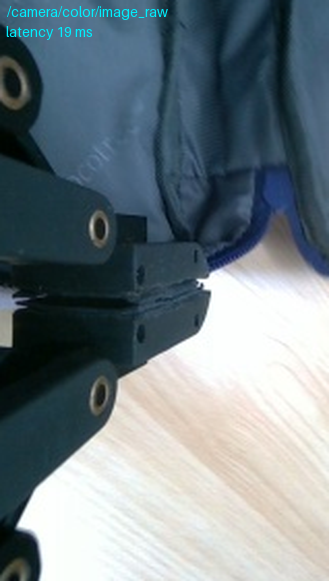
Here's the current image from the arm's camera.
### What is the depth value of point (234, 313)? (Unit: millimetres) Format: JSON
{"value_mm": 181}

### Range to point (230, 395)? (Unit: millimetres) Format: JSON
{"value_mm": 182}

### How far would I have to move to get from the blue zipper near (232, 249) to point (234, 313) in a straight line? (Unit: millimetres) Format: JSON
{"value_mm": 30}

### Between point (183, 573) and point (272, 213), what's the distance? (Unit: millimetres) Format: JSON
{"value_mm": 137}

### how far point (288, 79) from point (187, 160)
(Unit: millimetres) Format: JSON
{"value_mm": 49}

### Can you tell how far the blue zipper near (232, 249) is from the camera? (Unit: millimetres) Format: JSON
{"value_mm": 163}

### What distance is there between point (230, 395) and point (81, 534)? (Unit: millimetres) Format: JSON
{"value_mm": 69}

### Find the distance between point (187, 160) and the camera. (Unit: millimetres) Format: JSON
{"value_mm": 171}

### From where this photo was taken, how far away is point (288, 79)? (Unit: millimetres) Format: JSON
{"value_mm": 160}

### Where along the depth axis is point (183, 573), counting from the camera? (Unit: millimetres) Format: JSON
{"value_mm": 175}

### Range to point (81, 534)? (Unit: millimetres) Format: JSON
{"value_mm": 155}

